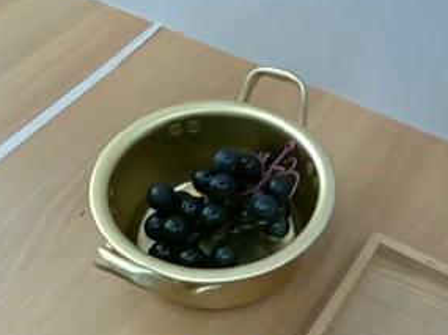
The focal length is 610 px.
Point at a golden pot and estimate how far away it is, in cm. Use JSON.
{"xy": [170, 143], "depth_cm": 46.5}
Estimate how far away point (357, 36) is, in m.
0.525
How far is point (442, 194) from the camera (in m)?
0.509
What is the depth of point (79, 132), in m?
0.539
